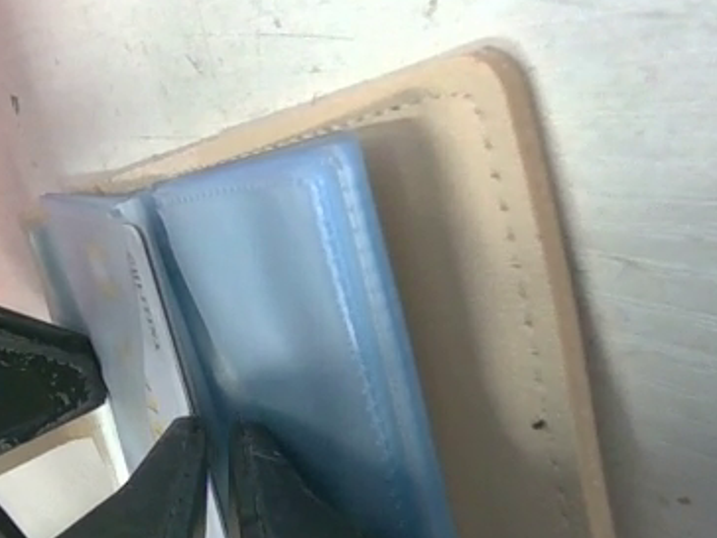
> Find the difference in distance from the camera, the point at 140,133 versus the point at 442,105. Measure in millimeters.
roughly 59 mm
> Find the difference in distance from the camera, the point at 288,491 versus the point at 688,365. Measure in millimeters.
roughly 23 mm
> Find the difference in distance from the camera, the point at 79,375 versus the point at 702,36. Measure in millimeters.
roughly 114 mm
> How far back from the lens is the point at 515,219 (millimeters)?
roughly 88 mm
